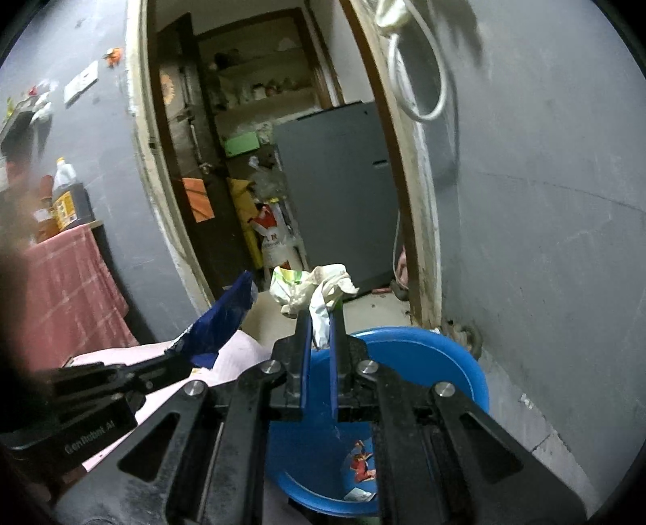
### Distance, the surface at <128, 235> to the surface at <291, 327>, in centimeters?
Approximately 80.2 centimeters.

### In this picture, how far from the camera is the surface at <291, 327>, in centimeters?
Looks like 112.2 centimeters.

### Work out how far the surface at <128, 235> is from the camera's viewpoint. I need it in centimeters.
56.9 centimeters.

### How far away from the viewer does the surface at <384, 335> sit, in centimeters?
The camera is 34.4 centimeters from the surface at <384, 335>.

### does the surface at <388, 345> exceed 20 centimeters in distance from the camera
Yes.

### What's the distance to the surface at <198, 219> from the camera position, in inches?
The depth is 53.3 inches.

